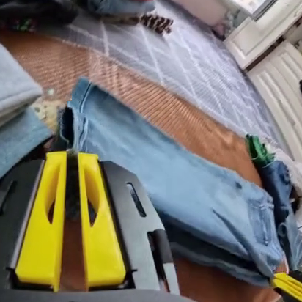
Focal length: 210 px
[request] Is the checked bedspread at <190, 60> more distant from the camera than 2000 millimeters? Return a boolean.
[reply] False
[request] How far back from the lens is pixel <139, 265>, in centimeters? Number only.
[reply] 6.7
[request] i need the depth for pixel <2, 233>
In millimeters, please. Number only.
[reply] 58
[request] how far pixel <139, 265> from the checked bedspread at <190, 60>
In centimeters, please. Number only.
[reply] 111.4
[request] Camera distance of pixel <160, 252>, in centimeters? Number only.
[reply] 7.4
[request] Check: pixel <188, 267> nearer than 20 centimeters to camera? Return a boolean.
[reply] False
